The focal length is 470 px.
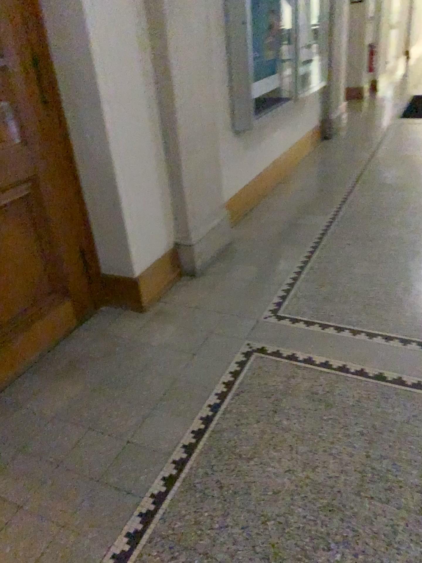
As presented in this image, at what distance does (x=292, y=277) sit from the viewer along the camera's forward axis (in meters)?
3.03

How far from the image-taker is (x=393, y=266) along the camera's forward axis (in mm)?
3031

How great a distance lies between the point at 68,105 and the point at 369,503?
7.22ft

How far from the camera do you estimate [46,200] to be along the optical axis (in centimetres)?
239

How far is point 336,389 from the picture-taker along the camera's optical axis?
2096mm

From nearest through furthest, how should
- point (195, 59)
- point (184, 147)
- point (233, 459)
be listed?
point (233, 459)
point (184, 147)
point (195, 59)

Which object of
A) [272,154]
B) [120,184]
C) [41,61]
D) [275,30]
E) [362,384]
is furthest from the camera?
[272,154]

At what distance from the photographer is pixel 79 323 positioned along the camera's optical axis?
9.05 ft

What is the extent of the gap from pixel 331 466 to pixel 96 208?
5.76 ft

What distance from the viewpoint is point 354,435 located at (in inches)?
73.3

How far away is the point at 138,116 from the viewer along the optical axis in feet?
8.67

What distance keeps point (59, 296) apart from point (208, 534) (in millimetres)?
1525

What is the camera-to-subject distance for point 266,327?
257cm

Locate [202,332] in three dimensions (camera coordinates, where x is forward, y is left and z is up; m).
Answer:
(2.58, 0.04, -0.31)

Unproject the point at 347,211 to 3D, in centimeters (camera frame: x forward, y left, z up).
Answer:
(394, -116, 54)

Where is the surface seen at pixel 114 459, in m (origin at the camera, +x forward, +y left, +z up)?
(1.85, 0.38, -0.73)

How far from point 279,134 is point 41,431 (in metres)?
3.97

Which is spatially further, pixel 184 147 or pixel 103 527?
pixel 184 147

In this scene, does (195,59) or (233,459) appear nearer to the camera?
(233,459)

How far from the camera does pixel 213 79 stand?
11.4 ft

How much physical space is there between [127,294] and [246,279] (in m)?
0.79

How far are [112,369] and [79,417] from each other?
337 mm
